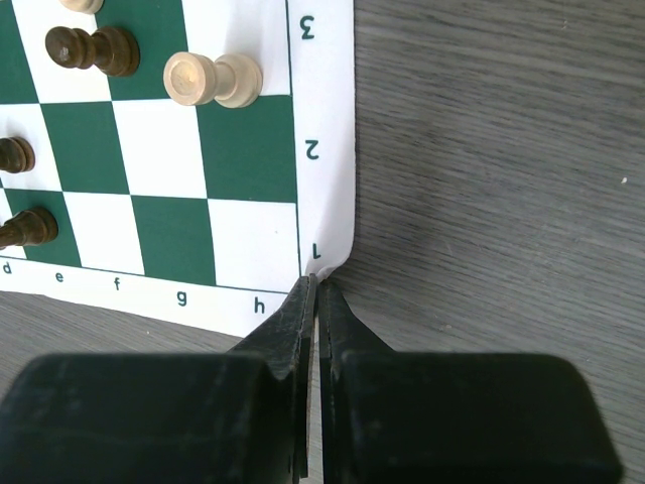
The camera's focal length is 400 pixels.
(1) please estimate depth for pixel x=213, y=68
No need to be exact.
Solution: About 0.11 m
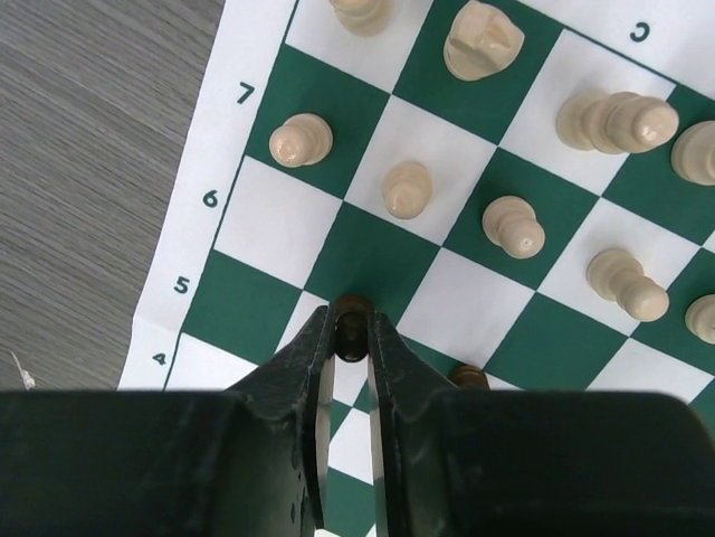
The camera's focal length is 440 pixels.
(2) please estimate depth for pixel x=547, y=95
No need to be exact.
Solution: About 0.13 m
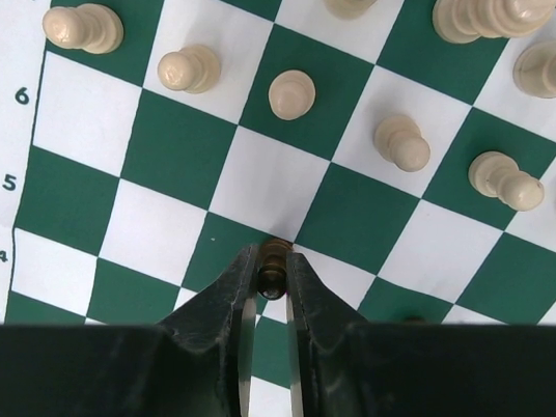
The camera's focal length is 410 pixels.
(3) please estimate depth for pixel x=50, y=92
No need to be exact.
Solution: About 0.15 m
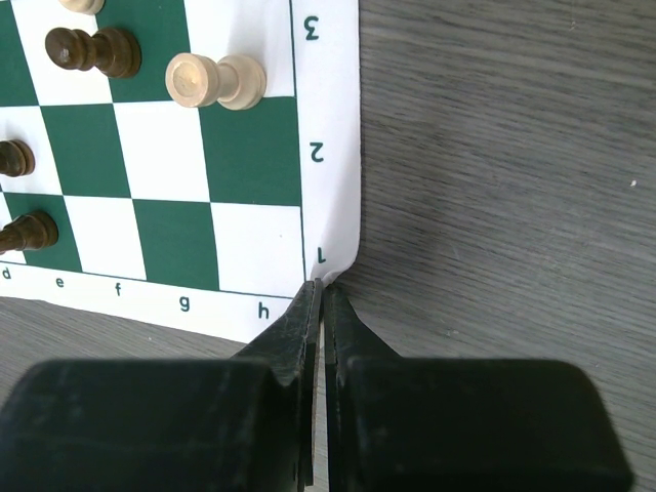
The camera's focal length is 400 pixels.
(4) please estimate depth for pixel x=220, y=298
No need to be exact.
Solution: About 0.17 m
